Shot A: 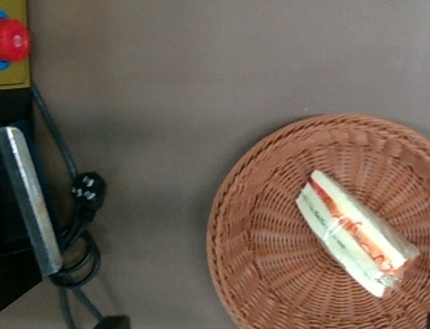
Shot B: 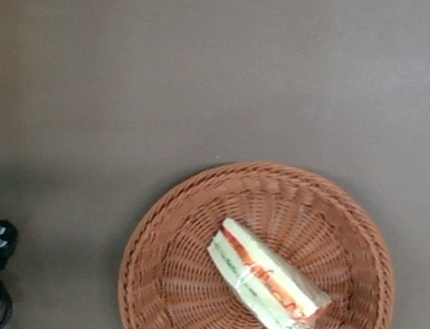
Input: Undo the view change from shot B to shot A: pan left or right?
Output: right
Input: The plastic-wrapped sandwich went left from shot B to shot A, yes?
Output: no
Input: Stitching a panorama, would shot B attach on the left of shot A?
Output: no
